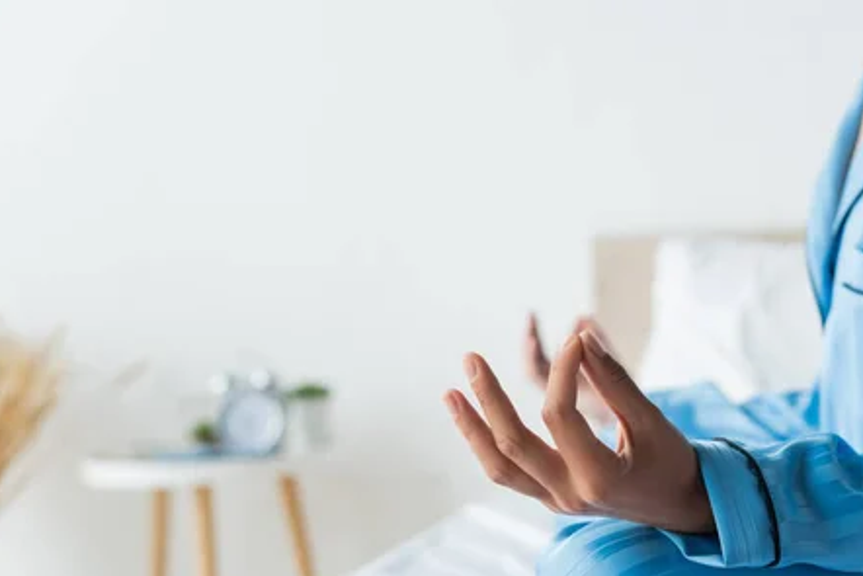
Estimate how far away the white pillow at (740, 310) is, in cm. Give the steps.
Edge pixels: (651, 322), (821, 322)
Real size: about 26.8 cm
Apparent size = 821 - 651 = 170 px
Focal length: about 1530 px
Depth = focal length * real size / apparent size = 1530 * 26.8 / 170 = 241.2 cm
